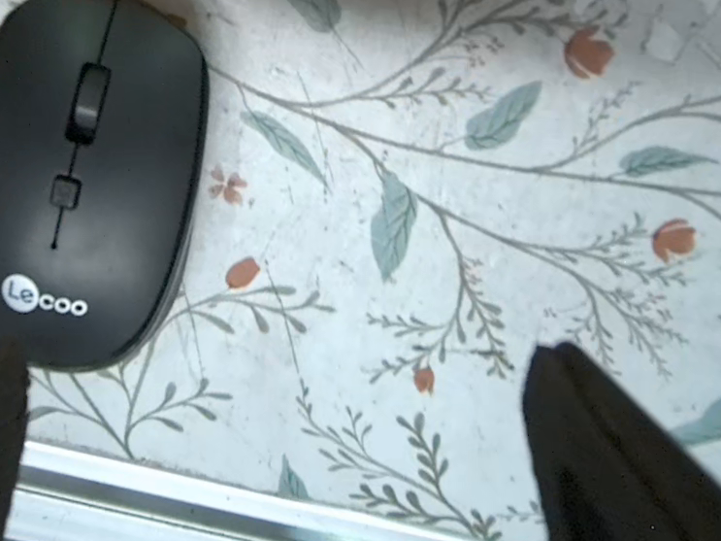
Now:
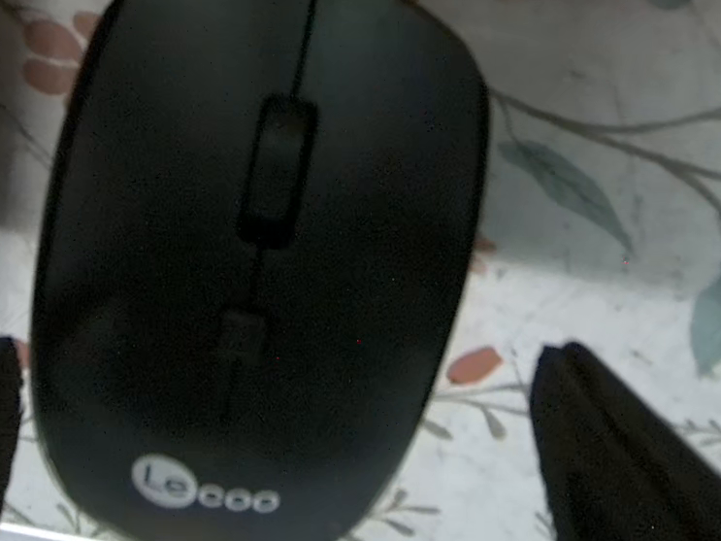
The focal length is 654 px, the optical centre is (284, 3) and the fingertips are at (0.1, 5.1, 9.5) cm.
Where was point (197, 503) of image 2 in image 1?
[38, 307]
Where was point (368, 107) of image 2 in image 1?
[139, 71]
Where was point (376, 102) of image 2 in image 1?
[144, 69]
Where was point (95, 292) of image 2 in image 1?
out of view
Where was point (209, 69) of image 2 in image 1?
[55, 49]
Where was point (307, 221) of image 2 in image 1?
[103, 130]
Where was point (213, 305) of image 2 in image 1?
[50, 176]
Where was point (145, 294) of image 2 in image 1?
[12, 172]
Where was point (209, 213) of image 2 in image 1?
[50, 125]
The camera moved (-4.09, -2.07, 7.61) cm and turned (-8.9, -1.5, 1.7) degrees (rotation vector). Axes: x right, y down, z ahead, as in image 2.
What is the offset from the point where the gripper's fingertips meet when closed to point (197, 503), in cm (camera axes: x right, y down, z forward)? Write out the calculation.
Match in image 1: (38, 307)
Lens distortion: small
Without the rotation = (38, 307) rotated by (8.9, 1.5, -1.7) degrees = (78, 195)
Shift in y = 195 - 503 = -308 px
Pixels from centre = 195 - 3 = 192 px
Depth = (focal length * move down - pixels from centre * move ahead) / shift = (654 * (-2.07) - 192 * 7.61) / (-308) = (-1353.78 - 1461.12) / (-308) = -2814.9 / (-308) = 9.1 cm
Right of the camera ≈ -1.2 cm
Down from the camera ≈ 6.5 cm
Offset = (right, down, depth) - fingertips = (-1.2, 6.5, 9.1) - (0.1, 5.1, 9.5) = (-1.3, 1.4, -0.4) cm
Is that point where the fingertips would close? maybe
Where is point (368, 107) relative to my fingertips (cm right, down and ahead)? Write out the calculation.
Match in image 1: (139, 71)
Lens distortion: small
Without the rotation = (139, 71) rotated by (8.9, 1.5, -1.7) degrees = (158, -27)
Shift in x = 158 - 368 = -210 px
Pixels from centre = 158 - 284 = -126 px
Depth = (focal length * move right - pixels from centre * move ahead) / shift = (654 * (-4.09) - (-126) * 7.61) / (-210) = (-2674.86 - (-958.86)) / (-210) = -1716 / (-210) = 8.2 cm
Right of the camera = (x - centre x) * depth / focal length = (368 - 284) * 8.2 / 654 = 1.1 cm
Down from the camera = (y - centre y) * depth / focal length = (107 - 3) * 8.2 / 654 = 1.3 cm
Offset = (right, down, depth) - fingertips = (1.1, 1.3, 8.2) - (0.1, 5.1, 9.5) = (1.0, -3.8, -1.3) cm
Is that point where the fingertips would close? no
